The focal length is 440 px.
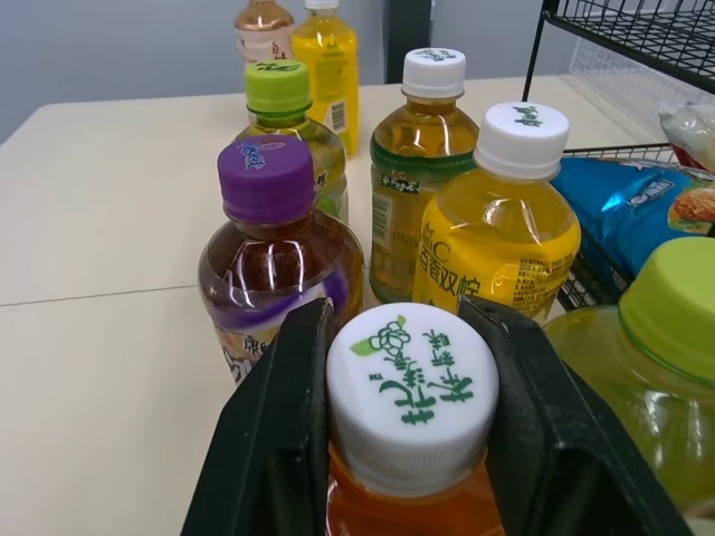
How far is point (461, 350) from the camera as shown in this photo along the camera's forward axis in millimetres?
79

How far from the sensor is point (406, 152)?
0.220 meters

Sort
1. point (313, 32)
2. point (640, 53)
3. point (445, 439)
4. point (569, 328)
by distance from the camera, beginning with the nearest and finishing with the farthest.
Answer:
point (445, 439) < point (569, 328) < point (640, 53) < point (313, 32)

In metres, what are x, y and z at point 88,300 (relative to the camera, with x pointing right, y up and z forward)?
(-0.192, -0.024, 0.306)

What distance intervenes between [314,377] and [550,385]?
3.5 centimetres

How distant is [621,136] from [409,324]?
0.525m

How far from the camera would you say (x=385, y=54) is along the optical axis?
763 mm

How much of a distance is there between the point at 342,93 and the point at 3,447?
35.5 cm

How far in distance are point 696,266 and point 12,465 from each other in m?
0.295

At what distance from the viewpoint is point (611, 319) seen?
0.111 metres

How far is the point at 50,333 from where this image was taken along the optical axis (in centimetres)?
28.5

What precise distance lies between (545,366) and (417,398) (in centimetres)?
2.1

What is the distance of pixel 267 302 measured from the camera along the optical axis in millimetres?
142

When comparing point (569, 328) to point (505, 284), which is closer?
point (569, 328)

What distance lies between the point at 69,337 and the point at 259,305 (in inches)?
8.35

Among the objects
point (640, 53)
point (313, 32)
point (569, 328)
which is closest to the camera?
point (569, 328)

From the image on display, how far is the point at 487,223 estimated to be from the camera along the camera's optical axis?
16.0 centimetres

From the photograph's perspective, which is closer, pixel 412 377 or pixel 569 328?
pixel 412 377

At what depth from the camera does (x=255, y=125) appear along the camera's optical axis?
211 millimetres

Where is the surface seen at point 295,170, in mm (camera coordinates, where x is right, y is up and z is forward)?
(-20, 30, 133)

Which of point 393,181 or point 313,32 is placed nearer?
point 393,181

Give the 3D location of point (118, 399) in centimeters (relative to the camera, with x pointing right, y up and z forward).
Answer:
(-13.7, -7.5, 24.7)

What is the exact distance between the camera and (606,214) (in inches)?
10.36
